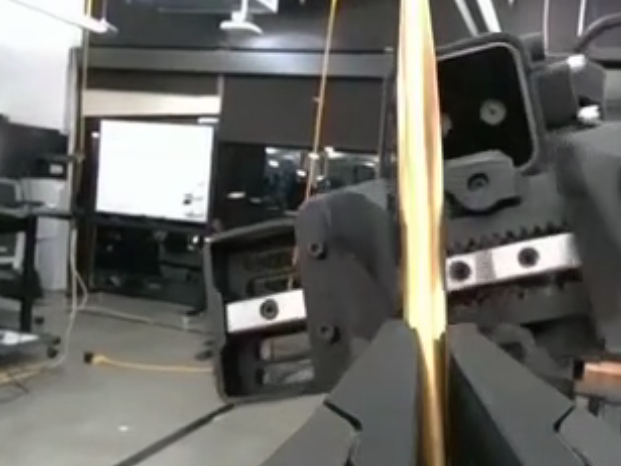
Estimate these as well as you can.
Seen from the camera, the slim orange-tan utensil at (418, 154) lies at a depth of 0.11 metres.
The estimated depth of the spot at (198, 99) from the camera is 5.51 metres.
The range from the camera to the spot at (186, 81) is 5.53 metres.
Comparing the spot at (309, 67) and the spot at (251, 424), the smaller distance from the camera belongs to the spot at (251, 424).
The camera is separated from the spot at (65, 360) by 4.27 metres.
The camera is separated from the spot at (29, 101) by 5.11 metres.
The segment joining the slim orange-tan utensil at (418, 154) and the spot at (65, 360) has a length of 4.52 metres.
